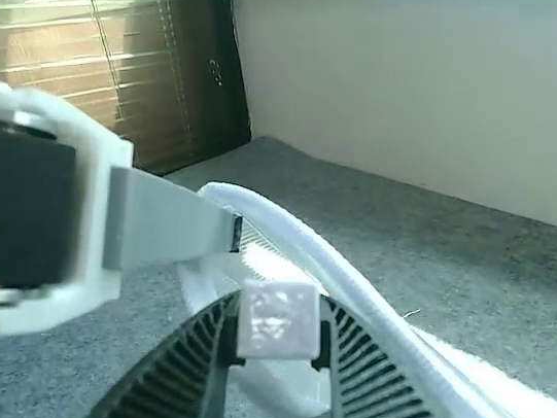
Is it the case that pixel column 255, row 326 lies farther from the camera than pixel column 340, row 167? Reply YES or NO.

NO

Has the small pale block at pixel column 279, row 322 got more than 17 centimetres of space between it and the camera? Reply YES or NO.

NO

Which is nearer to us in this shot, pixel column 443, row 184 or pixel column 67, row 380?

pixel column 67, row 380

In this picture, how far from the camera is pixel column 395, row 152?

~55.7 centimetres

